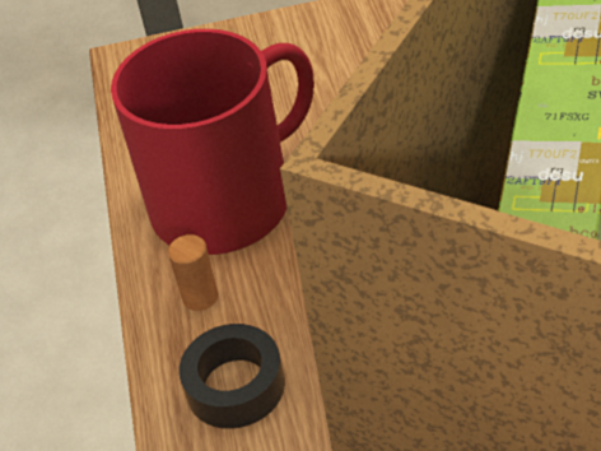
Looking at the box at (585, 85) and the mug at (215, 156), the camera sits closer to the box.
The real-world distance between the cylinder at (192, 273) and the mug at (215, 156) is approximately six centimetres.
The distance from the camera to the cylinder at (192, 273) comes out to sixty centimetres.
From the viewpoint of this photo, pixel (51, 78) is two hundred four centimetres away.
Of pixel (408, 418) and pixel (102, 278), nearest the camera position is pixel (408, 418).
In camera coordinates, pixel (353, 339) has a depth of forty-two centimetres.
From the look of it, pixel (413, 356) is forty-one centimetres from the camera.
